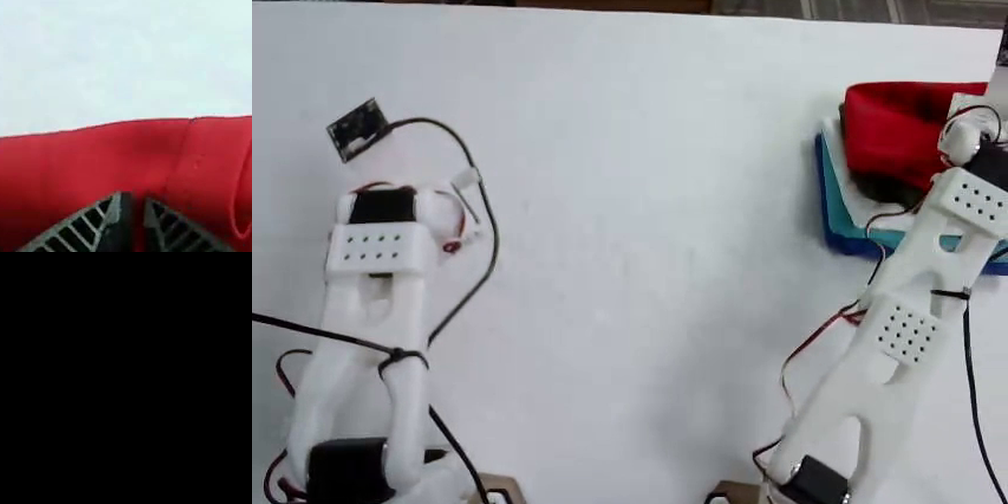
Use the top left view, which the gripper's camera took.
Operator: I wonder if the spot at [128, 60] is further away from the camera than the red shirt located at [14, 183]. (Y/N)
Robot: Y
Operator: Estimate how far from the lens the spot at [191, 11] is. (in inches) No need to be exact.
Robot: around 12 in
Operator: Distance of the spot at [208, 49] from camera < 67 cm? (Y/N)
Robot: Y
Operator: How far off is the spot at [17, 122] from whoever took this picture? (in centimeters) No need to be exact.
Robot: around 25 cm
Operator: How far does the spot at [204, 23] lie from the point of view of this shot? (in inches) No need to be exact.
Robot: around 12 in
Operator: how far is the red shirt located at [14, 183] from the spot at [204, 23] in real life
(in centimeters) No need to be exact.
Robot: around 18 cm
